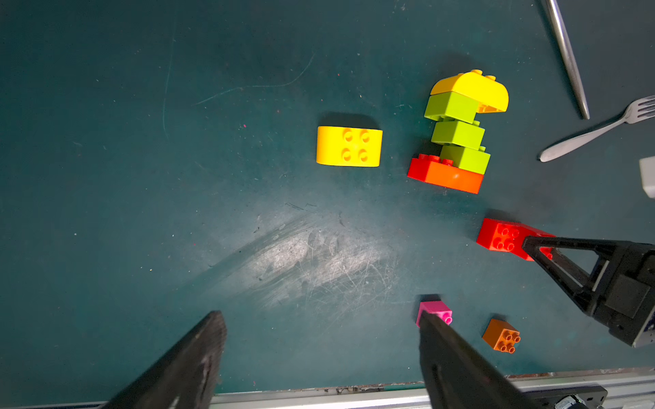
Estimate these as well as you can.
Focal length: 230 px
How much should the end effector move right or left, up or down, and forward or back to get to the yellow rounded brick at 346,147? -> right by 2.0 centimetres / up by 3.3 centimetres / forward by 13.9 centimetres
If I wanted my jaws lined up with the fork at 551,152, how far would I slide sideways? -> right by 27.7 centimetres
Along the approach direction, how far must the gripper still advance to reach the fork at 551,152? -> 20.9 centimetres
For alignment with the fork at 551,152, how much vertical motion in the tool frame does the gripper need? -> up by 0.8 centimetres
